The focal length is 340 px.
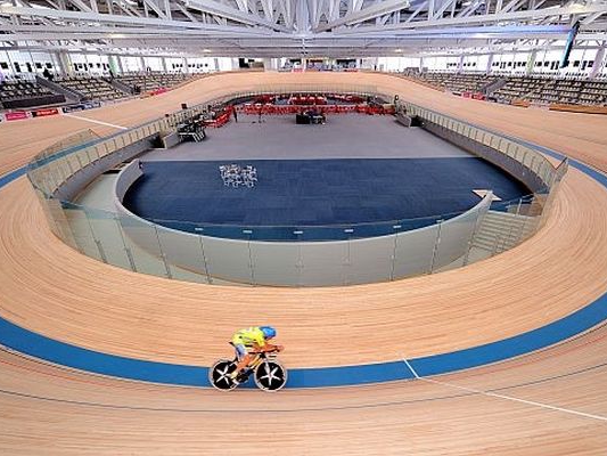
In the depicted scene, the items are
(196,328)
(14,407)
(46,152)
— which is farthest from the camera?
(46,152)

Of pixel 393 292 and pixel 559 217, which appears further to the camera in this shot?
pixel 559 217

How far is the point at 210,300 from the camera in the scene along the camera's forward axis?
5.18 m

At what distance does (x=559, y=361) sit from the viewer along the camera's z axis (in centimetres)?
374

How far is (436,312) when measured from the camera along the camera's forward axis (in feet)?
15.8

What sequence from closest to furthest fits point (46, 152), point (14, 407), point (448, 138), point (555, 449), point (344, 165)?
point (555, 449) < point (14, 407) < point (46, 152) < point (344, 165) < point (448, 138)

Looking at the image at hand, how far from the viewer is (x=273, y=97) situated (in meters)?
41.9

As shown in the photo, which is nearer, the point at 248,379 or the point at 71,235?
the point at 248,379

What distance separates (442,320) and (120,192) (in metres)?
12.0

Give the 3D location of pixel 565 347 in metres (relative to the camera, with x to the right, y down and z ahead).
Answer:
(3.27, 1.48, 4.07)

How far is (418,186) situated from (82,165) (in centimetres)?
1299

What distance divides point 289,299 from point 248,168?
38.2ft

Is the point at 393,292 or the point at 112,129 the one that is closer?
the point at 393,292

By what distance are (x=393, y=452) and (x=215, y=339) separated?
264cm

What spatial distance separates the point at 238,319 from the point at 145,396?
1488 mm

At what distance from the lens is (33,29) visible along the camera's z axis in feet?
50.5

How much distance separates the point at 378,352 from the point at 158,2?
2687 cm

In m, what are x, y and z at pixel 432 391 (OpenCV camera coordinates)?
(1.36, 1.72, 3.50)

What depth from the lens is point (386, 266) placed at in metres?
6.42

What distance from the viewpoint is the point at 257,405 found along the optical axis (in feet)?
11.3

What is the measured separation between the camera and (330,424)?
9.79ft

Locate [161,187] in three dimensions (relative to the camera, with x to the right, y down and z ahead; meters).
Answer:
(-5.74, -1.64, 13.94)

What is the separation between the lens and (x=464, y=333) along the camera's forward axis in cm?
444
